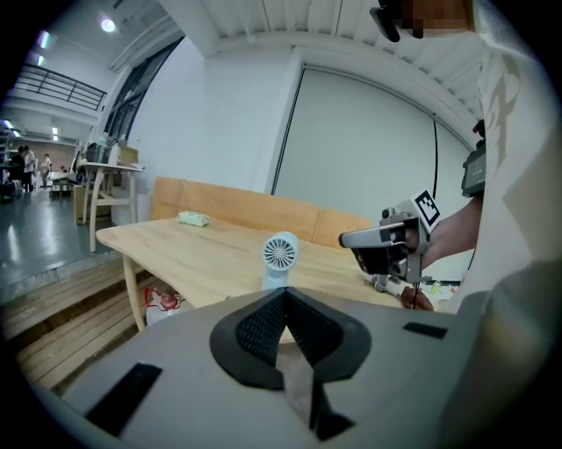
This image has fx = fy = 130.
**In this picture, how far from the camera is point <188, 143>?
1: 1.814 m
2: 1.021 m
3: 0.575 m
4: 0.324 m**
2

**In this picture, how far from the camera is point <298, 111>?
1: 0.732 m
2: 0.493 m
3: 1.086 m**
3

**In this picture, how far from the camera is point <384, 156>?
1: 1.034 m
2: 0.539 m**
1

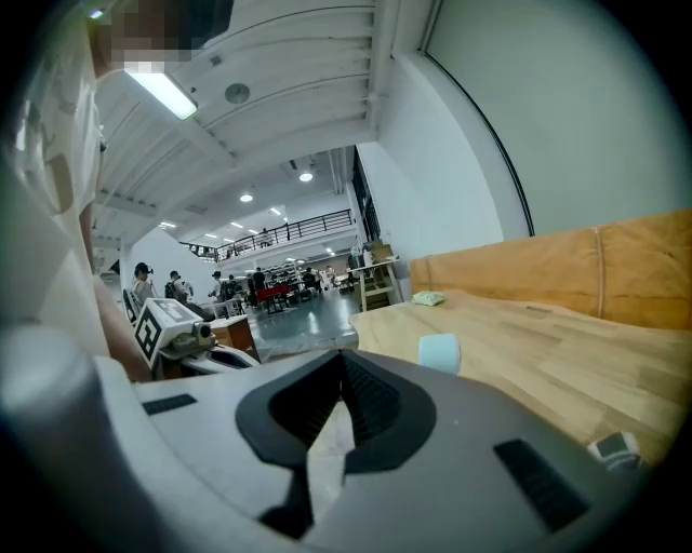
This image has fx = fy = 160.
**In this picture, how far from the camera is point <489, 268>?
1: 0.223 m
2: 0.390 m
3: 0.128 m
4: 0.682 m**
4

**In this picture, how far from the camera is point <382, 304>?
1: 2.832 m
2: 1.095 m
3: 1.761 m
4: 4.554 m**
1

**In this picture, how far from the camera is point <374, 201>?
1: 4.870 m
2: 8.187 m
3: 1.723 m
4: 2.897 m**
4

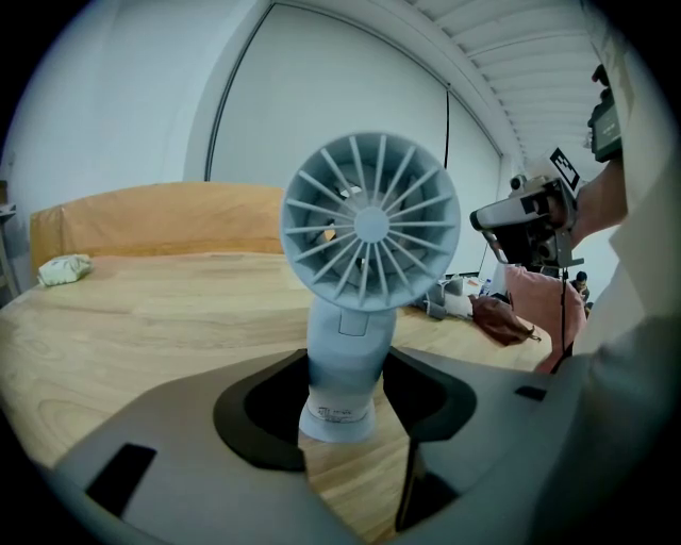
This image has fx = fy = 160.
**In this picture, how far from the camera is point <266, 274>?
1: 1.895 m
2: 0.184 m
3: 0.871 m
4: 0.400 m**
4

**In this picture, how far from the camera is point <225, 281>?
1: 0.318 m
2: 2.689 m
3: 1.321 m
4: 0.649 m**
1

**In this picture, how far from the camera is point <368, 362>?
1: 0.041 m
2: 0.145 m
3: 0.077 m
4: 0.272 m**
3

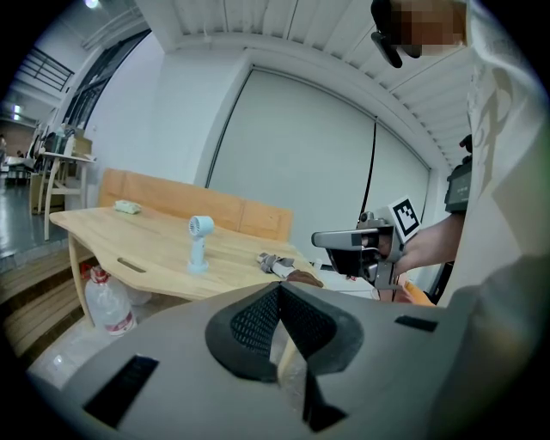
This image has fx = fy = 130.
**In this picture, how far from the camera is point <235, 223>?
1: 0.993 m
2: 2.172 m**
1

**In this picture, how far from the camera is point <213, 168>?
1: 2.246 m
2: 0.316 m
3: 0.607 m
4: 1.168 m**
4

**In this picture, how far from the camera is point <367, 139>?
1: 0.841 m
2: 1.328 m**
2

